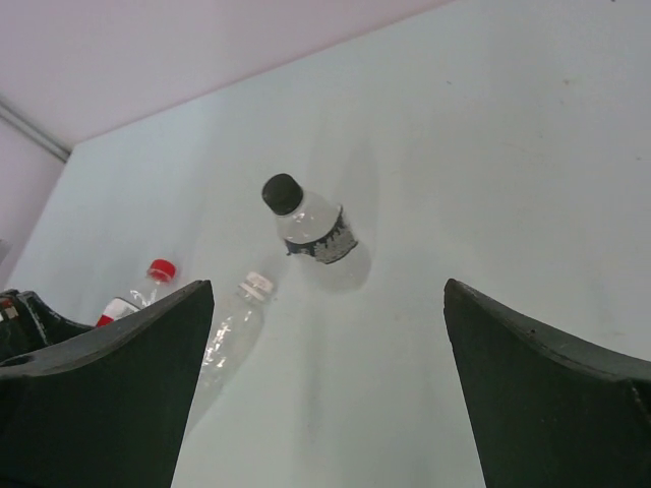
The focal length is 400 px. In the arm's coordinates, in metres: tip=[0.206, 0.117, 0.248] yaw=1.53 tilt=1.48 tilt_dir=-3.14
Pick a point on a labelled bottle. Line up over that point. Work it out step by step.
Labelled bottle: at (315, 231)
Spot straight below the gripper: (450, 408)
Gap right in the image: about -0.068 m
Gap up in the image: about 0.123 m
Image right, in the arm's axes = (cos(yaw), sin(yaw)) = (cos(1.53), sin(1.53)) = (0.041, 0.999)
Image up, in the arm's axes = (-sin(yaw), cos(yaw)) = (-0.999, 0.041)
Move = gap right * image right + gap up * image up = -0.068 * (0.041, 0.999) + 0.123 * (-0.999, 0.041) = (-0.126, -0.063) m
Target = tip + move = (0.206, 0.117) + (-0.126, -0.063) = (0.080, 0.054) m
Length of the move = sqrt((-0.126)^2 + (-0.063)^2) = 0.141 m
Already lined up (within 0.02 m)? 0.141 >= 0.02, so no
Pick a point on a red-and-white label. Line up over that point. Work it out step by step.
Red-and-white label: at (118, 307)
Spot straight below the gripper: (450, 408)
Gap right in the image: about -0.337 m
Gap up in the image: about 0.120 m
Image right, in the arm's axes = (cos(yaw), sin(yaw)) = (cos(1.53), sin(1.53)) = (0.041, 0.999)
Image up, in the arm's axes = (-sin(yaw), cos(yaw)) = (-0.999, 0.041)
Move = gap right * image right + gap up * image up = -0.337 * (0.041, 0.999) + 0.120 * (-0.999, 0.041) = (-0.134, -0.332) m
Target = tip + move = (0.206, 0.117) + (-0.134, -0.332) = (0.072, -0.215) m
Length of the move = sqrt((-0.134)^2 + (-0.332)^2) = 0.358 m
Already lined up (within 0.02 m)? 0.358 >= 0.02, so no
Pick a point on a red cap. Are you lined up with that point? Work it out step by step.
Red cap: at (161, 268)
Spot straight below the gripper: (450, 408)
Gap right in the image: about -0.342 m
Gap up in the image: about 0.196 m
Image right, in the arm's axes = (cos(yaw), sin(yaw)) = (cos(1.53), sin(1.53)) = (0.041, 0.999)
Image up, in the arm's axes = (-sin(yaw), cos(yaw)) = (-0.999, 0.041)
Move = gap right * image right + gap up * image up = -0.342 * (0.041, 0.999) + 0.196 * (-0.999, 0.041) = (-0.210, -0.334) m
Target = tip + move = (0.206, 0.117) + (-0.210, -0.334) = (-0.004, -0.217) m
Length of the move = sqrt((-0.210)^2 + (-0.334)^2) = 0.395 m
Lined up (within 0.02 m)? 0.395 >= 0.02, so no
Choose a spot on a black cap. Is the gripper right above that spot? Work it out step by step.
Black cap: at (281, 192)
Spot straight below the gripper: (450, 408)
Gap right in the image: about -0.077 m
Gap up in the image: about 0.136 m
Image right, in the arm's axes = (cos(yaw), sin(yaw)) = (cos(1.53), sin(1.53)) = (0.041, 0.999)
Image up, in the arm's axes = (-sin(yaw), cos(yaw)) = (-0.999, 0.041)
Move = gap right * image right + gap up * image up = -0.077 * (0.041, 0.999) + 0.136 * (-0.999, 0.041) = (-0.139, -0.071) m
Target = tip + move = (0.206, 0.117) + (-0.139, -0.071) = (0.067, 0.046) m
Length of the move = sqrt((-0.139)^2 + (-0.071)^2) = 0.156 m
Lined up (within 0.02 m)? 0.156 >= 0.02, so no
